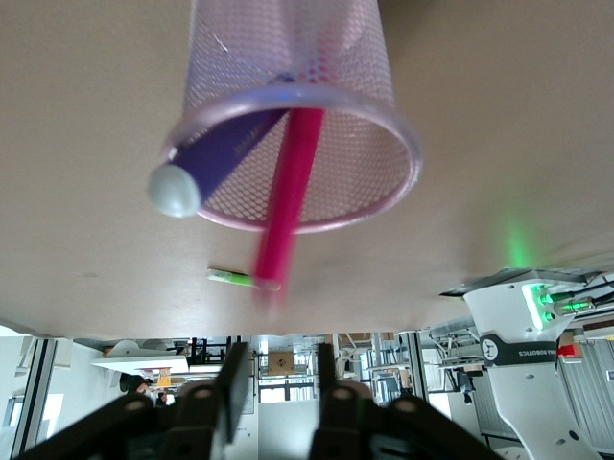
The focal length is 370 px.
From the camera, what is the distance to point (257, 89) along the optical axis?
0.092 m

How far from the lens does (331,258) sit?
1.688 feet

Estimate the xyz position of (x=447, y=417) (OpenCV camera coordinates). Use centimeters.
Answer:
(3.9, 5.3, 10.5)

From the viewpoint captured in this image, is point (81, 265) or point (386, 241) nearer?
point (386, 241)

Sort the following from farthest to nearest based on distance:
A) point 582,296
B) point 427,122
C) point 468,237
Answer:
point 582,296, point 468,237, point 427,122

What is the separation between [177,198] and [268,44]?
64 mm

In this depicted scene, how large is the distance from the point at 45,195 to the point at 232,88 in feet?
0.942

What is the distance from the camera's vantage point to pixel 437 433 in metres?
0.097

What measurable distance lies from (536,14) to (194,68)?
167 millimetres

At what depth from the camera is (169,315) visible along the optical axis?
829 mm

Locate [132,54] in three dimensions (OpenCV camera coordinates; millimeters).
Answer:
(-91, -92, 190)

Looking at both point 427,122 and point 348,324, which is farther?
point 348,324

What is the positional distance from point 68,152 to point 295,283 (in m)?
0.414

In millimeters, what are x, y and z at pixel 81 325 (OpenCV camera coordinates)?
(-548, 226, 883)

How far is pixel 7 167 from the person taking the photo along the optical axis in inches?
10.89

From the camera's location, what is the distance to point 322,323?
101.7 centimetres

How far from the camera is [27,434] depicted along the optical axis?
92.2cm

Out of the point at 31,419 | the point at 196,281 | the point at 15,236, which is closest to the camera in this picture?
the point at 15,236

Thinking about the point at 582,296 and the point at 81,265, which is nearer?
the point at 81,265

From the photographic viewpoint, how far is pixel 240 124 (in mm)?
111

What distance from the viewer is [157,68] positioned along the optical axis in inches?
7.84

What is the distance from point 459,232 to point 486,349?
33.5 cm

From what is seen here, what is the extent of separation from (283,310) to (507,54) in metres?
0.708
